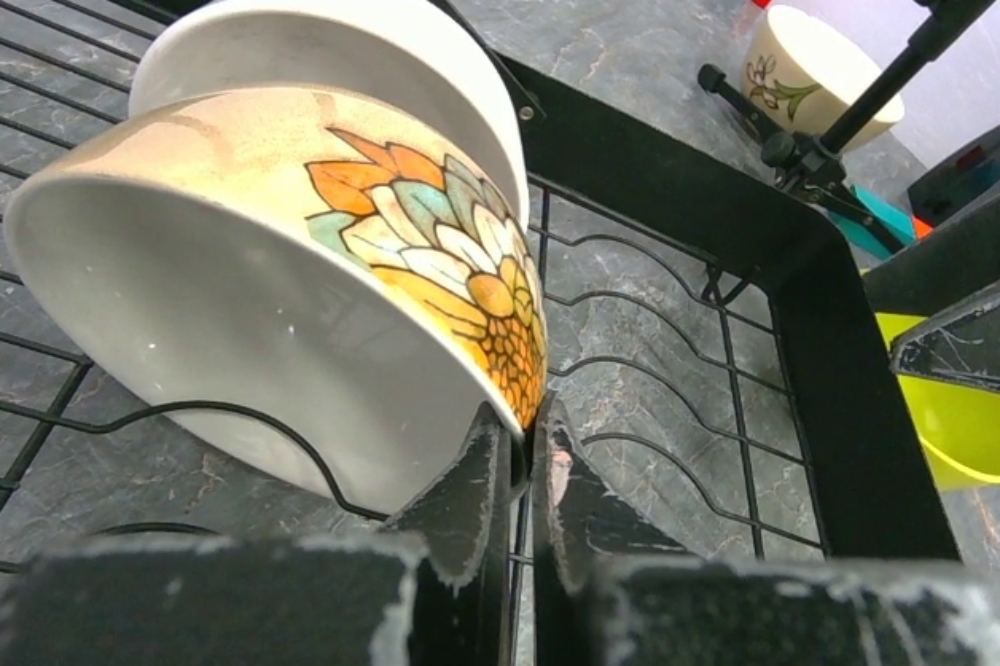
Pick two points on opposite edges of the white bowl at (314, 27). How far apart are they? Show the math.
Physical size ≈ 8.1 cm
Edge pixels: (174, 24), (517, 121)
Apparent size = √((517 - 174)² + (121 - 24)²) = 356 px
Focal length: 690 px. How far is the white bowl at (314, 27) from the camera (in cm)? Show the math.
Depth = focal length × physical size / apparent size = 690 × 8.1 / 356 = 15.7 cm
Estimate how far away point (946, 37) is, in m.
0.353
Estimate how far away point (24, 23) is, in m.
0.264
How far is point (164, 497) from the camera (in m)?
0.191
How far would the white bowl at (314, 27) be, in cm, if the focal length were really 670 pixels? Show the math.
Depth = focal length × physical size / apparent size = 670 × 8.1 / 356 = 15.2 cm
